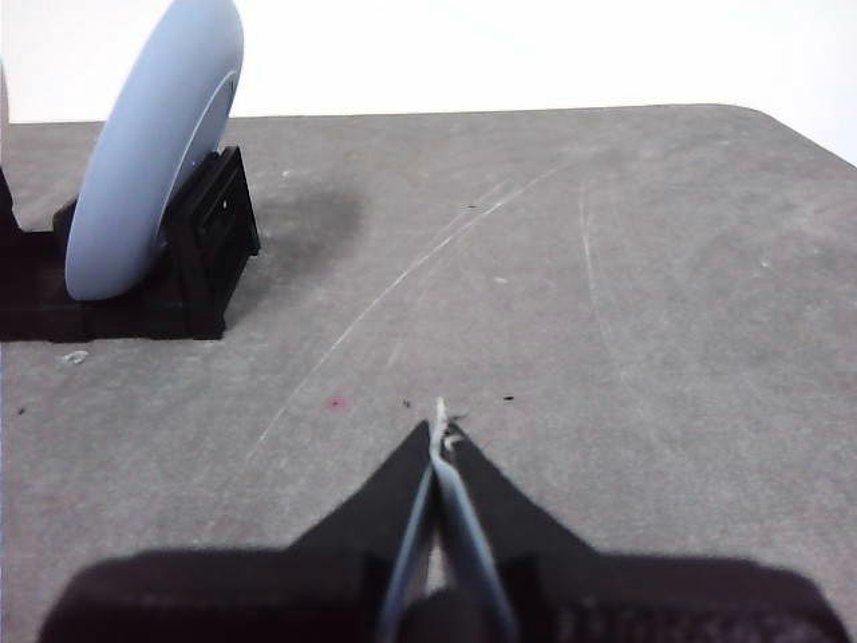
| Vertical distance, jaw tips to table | 4 inches. |
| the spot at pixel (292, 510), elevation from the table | 0 inches. |
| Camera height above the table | 8 inches. |
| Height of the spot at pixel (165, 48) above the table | 6 inches. |
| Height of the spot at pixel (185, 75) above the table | 6 inches. |
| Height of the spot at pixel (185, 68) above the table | 6 inches. |
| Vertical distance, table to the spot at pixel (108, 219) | 4 inches. |
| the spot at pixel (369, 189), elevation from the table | 0 inches. |
